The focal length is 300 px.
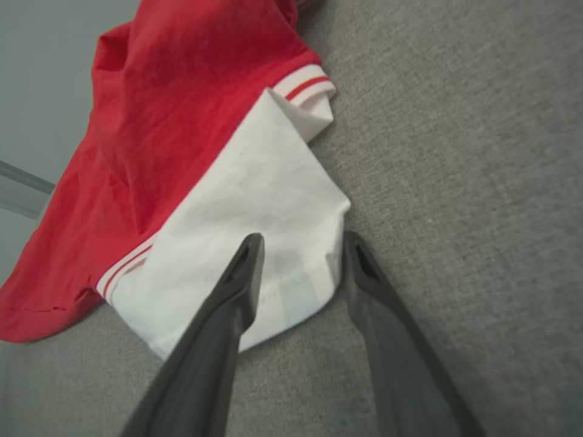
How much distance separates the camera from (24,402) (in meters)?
0.226

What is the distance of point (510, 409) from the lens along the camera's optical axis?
0.224 feet

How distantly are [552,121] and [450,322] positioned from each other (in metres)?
0.058

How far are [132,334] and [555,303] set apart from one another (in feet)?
0.566

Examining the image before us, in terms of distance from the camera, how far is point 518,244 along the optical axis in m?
0.073

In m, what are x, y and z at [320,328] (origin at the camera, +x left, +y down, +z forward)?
(-0.010, 0.036, 0.099)

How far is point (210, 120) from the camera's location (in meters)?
0.144

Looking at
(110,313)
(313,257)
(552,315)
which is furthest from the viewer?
(110,313)

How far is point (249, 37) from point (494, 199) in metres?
0.108

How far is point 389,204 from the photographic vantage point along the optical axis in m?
0.095

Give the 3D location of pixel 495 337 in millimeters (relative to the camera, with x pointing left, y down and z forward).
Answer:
(-49, 29, 72)

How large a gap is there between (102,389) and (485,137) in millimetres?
211

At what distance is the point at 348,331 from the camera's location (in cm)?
9.3

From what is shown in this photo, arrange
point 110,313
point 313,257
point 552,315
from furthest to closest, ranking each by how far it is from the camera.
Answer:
point 110,313 → point 313,257 → point 552,315

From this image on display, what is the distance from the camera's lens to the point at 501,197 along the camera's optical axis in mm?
77

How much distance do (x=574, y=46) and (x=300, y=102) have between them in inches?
3.24

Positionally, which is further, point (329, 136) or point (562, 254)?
point (329, 136)

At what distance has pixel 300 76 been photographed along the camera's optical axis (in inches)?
4.73

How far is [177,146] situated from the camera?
0.489 ft

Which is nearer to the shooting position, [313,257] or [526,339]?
[526,339]

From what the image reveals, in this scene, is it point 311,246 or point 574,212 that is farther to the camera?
point 311,246

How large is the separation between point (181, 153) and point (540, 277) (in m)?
0.147

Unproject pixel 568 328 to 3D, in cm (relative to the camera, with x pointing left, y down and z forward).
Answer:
(-6.2, 2.5, 6.5)
